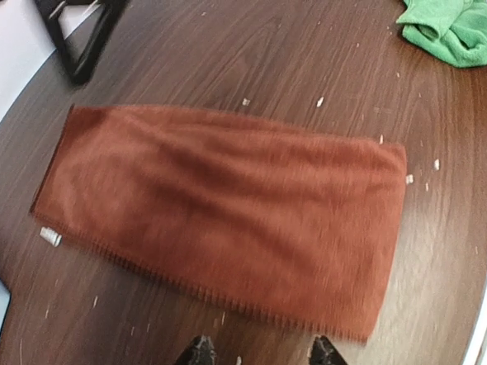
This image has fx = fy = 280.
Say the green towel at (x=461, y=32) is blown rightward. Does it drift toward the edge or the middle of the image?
the edge
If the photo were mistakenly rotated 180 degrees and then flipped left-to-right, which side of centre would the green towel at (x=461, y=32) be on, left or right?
right
